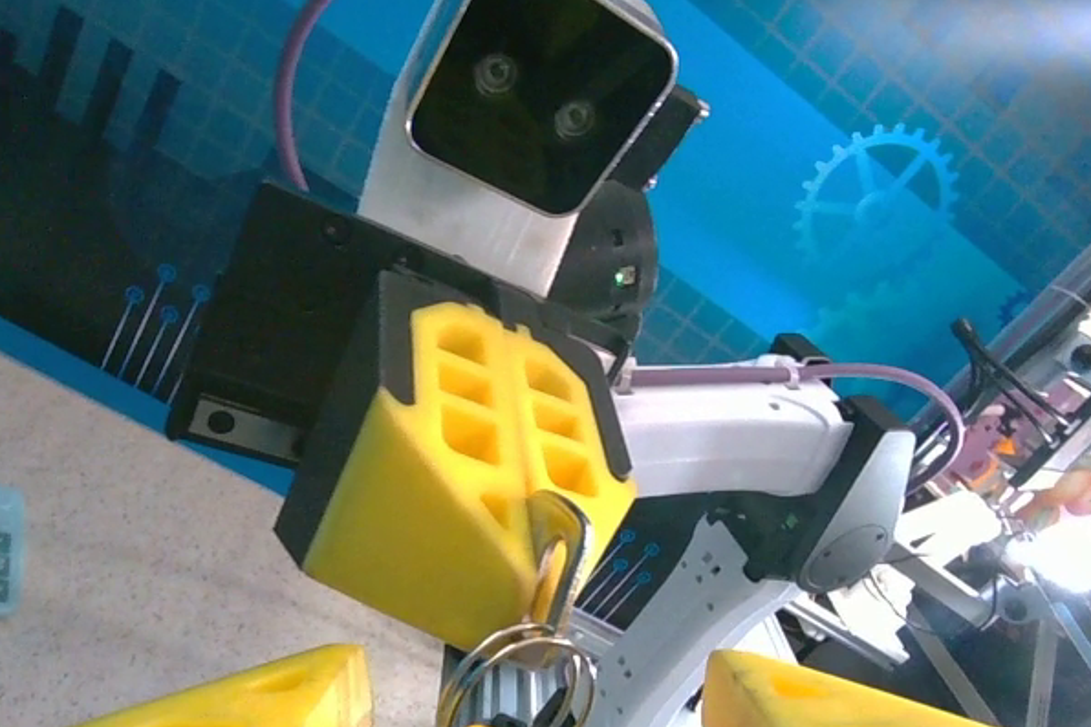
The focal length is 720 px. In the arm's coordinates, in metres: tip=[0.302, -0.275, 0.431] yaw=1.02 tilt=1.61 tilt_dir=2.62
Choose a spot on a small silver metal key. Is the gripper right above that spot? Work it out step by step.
Small silver metal key: pixel (561, 537)
Going straight down, the gripper lands at: (535, 685)
Offset right in the image ≈ -0.004 m
Offset up in the image ≈ 0.016 m
Image right, in the arm's axes = (cos(yaw), sin(yaw)) = (cos(1.02), sin(1.02)) = (0.523, 0.852)
Image up, in the arm's axes = (-sin(yaw), cos(yaw)) = (-0.852, 0.523)
Move = offset right · image right + offset up · image up = -0.004 · (0.523, 0.852) + 0.016 · (-0.852, 0.523) = (-0.016, 0.005) m
Goal = tip + move = (0.302, -0.275) + (-0.016, 0.005) = (0.286, -0.270) m
Length of the move = √((-0.016)² + 0.005²) = 0.017 m
Lined up (within 0.02 m)? 0.017 < 0.02, so yes
